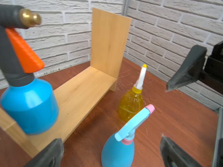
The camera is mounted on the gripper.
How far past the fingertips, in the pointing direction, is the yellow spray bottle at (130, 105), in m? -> 0.236
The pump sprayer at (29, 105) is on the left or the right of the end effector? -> left
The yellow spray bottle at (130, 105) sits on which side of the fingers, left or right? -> right
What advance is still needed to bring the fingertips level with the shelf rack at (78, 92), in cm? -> 25.2
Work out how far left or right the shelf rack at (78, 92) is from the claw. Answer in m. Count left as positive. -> +0.119
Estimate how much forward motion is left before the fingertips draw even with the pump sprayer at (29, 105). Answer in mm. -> 96
